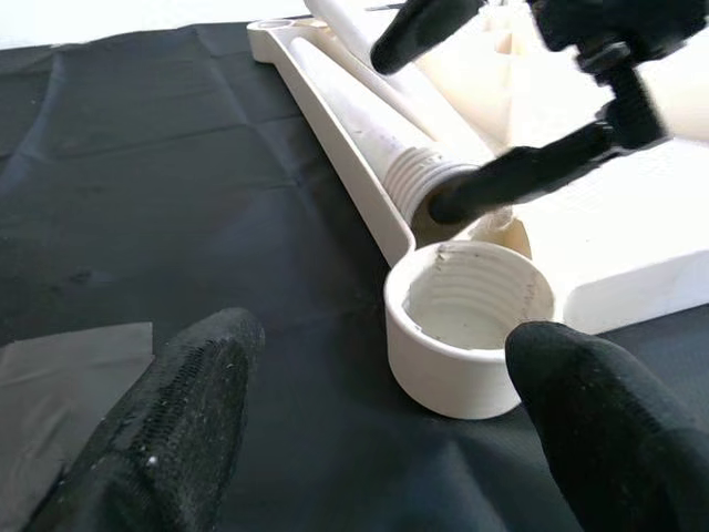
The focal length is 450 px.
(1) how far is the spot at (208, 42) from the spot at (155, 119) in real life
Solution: About 24.9 centimeters
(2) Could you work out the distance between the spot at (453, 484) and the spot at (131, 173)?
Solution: About 28.6 centimeters
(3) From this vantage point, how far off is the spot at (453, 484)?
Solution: About 13.9 centimeters
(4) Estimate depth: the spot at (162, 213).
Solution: About 26.9 centimeters
